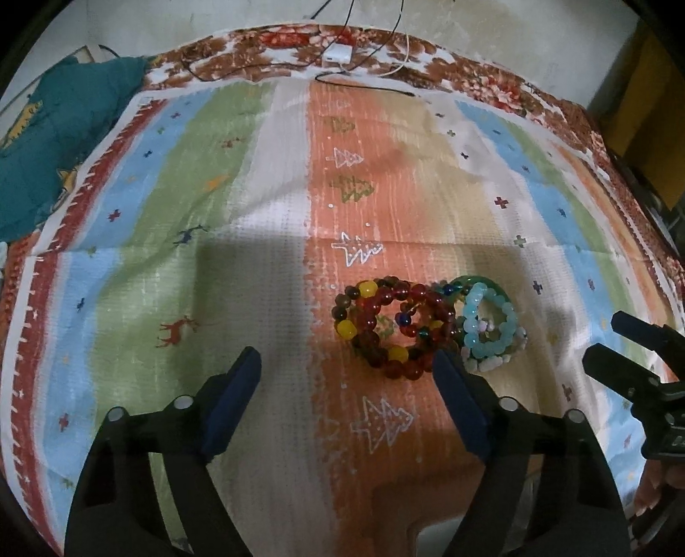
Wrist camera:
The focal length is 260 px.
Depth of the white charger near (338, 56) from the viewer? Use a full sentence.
The z-distance from the camera to the white charger near (338, 56) is 46.7 centimetres.
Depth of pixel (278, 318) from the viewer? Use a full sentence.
The z-distance from the camera to pixel (278, 318) is 17.9 centimetres.
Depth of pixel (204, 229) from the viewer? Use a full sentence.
The z-distance from the camera to pixel (204, 229) is 19.4 centimetres.
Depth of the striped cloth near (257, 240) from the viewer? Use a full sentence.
The z-distance from the camera to the striped cloth near (257, 240) is 20.5 centimetres.
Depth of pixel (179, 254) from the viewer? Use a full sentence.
The z-distance from the camera to pixel (179, 254) is 18.2 centimetres.
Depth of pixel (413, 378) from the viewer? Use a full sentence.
The z-distance from the camera to pixel (413, 378) is 16.6 centimetres.
